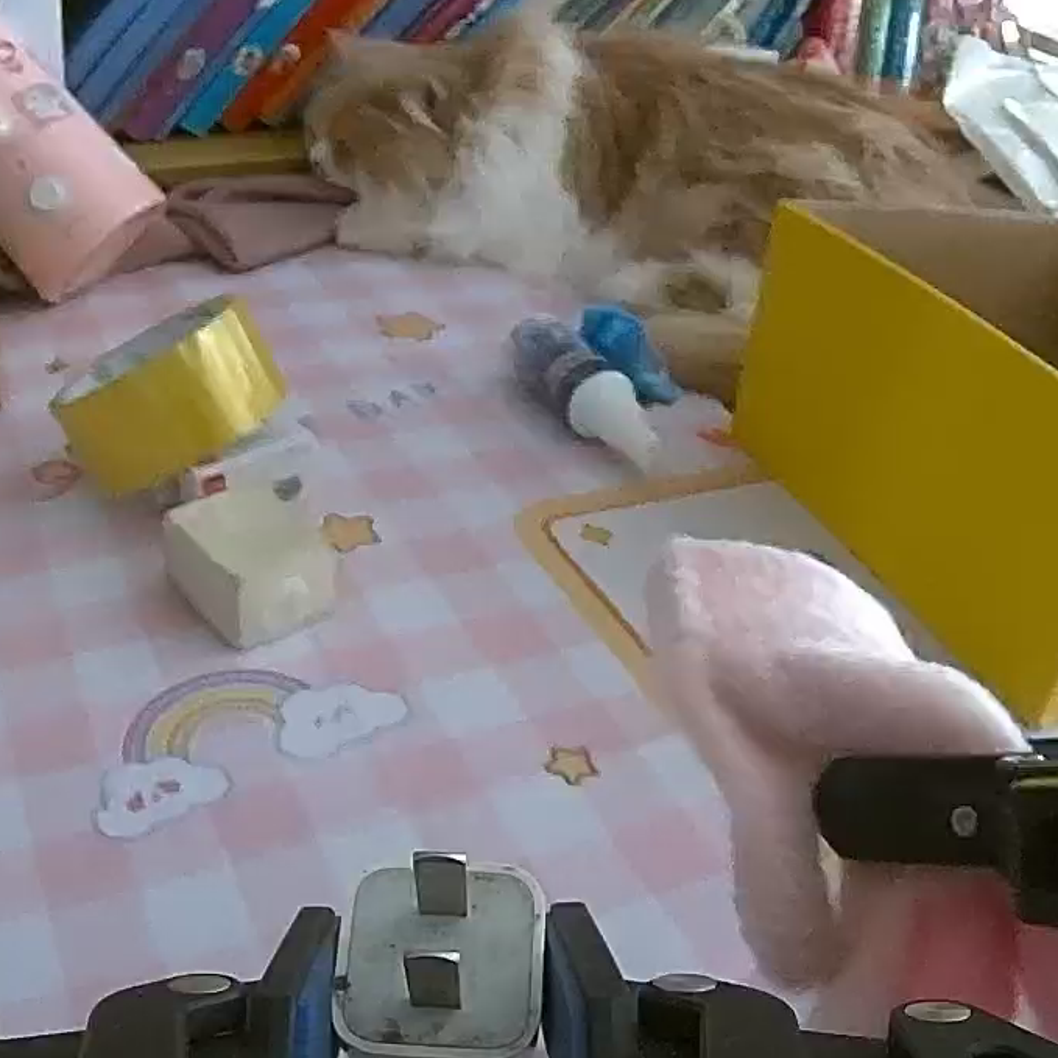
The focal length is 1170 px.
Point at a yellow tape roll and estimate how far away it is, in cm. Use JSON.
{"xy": [169, 396], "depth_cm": 40.7}
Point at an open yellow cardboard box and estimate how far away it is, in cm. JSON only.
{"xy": [1057, 451], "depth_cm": 34.8}
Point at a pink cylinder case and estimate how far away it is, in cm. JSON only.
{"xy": [21, 147], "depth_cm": 53.6}
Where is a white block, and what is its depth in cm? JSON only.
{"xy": [250, 575], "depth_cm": 37.4}
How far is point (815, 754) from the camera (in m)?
0.206
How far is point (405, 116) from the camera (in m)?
0.650
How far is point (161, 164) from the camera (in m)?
0.707
